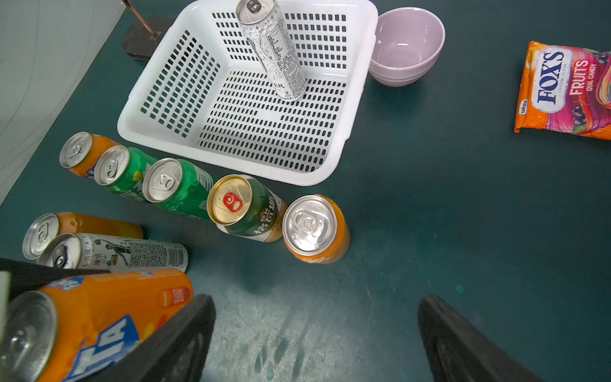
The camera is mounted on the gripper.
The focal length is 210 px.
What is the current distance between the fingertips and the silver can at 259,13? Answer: 31.4 cm
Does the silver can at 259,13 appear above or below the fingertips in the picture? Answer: above
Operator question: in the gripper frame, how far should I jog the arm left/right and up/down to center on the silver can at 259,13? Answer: left by 6.8 cm, then up by 14.9 cm
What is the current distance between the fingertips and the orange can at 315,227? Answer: 11.3 cm
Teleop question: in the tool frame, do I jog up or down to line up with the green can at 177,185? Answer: down
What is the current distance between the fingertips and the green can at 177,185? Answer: 23.8 cm
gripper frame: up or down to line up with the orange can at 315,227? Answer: down
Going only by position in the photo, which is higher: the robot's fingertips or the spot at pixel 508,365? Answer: the robot's fingertips
